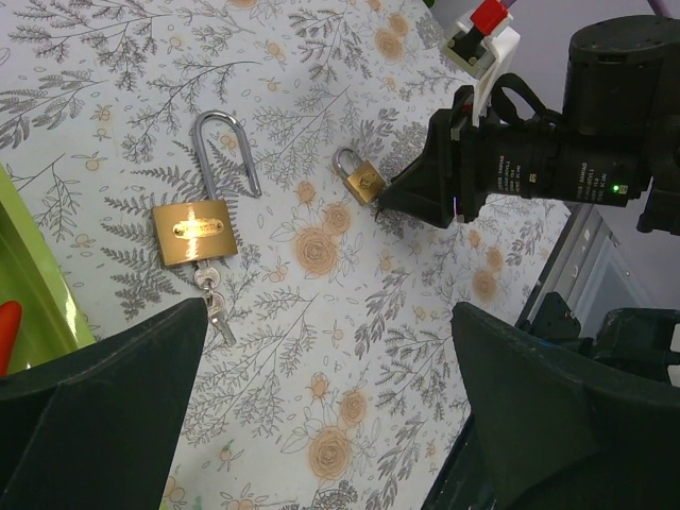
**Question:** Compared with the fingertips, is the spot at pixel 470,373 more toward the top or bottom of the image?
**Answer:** The spot at pixel 470,373 is closer to the bottom edge than the fingertips.

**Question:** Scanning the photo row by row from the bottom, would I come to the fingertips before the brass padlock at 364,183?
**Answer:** Yes.

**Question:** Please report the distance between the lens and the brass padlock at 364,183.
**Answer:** It's about 40.8 cm away.

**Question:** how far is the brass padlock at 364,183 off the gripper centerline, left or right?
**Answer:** Roughly 3.2 cm right.

